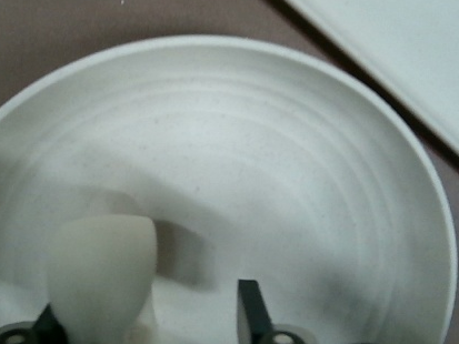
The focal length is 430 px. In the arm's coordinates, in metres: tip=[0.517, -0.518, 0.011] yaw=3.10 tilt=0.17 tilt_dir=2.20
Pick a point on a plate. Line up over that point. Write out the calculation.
Plate: pixel (276, 174)
Where the gripper would land: (159, 317)
Offset right in the image ≈ 0.046 m
Offset up in the image ≈ 0.053 m
Image right, in the arm's axes = (cos(yaw), sin(yaw)) = (cos(3.10), sin(3.10)) = (-0.999, 0.042)
Image up, in the arm's axes = (-sin(yaw), cos(yaw)) = (-0.042, -0.999)
Move = offset right × image right + offset up × image up = 0.046 × (-0.999, 0.042) + 0.053 × (-0.042, -0.999) = (-0.048, -0.051) m
New position = tip + move = (0.517, -0.518) + (-0.048, -0.051) = (0.469, -0.569) m
Length of the move = √((-0.048)² + (-0.051)²) = 0.070 m
Lined up to begin with (within 0.02 m)? 0.070 ≥ 0.02, so no
